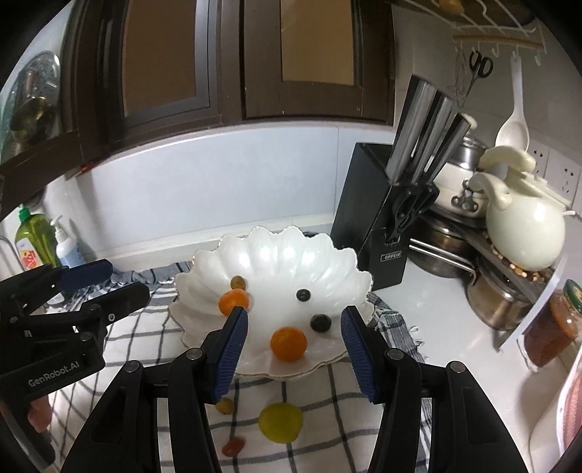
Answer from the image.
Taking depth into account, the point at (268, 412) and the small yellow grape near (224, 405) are 2 inches apart.
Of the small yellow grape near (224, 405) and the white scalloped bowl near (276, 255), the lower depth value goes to the small yellow grape.
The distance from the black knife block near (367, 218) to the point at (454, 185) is 7 inches.
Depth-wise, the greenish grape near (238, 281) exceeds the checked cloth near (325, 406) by 5 inches.
